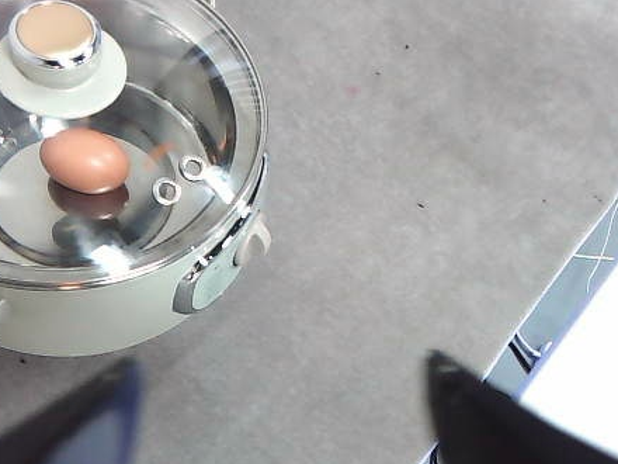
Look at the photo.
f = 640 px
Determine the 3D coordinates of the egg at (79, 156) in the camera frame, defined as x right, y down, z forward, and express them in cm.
(-13.3, -5.8, 42.1)
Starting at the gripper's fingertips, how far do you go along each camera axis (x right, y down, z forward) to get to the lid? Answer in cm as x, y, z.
(-13.6, -12.8, 19.7)
